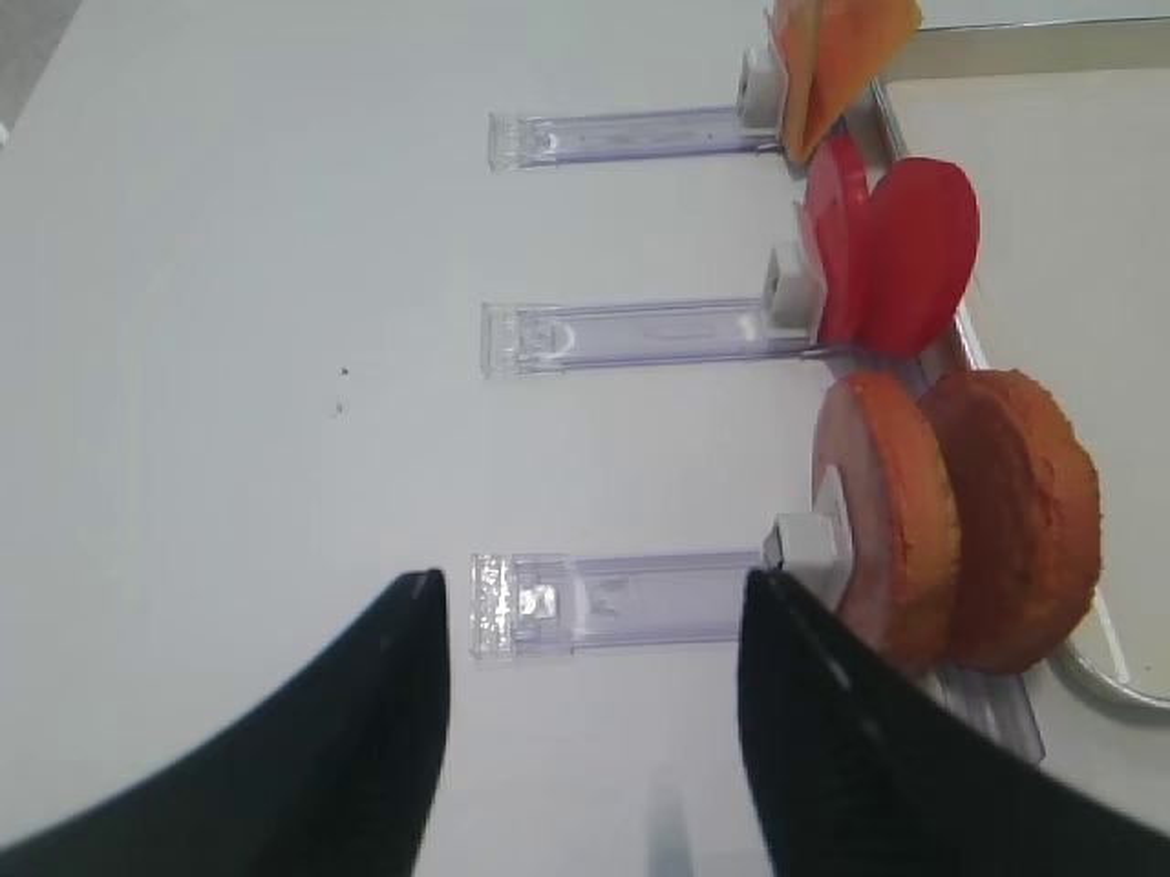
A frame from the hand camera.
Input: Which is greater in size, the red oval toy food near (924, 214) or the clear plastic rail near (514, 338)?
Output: the clear plastic rail
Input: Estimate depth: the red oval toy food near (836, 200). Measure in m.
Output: 0.349 m
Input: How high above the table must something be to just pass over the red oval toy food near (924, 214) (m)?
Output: 0.084 m
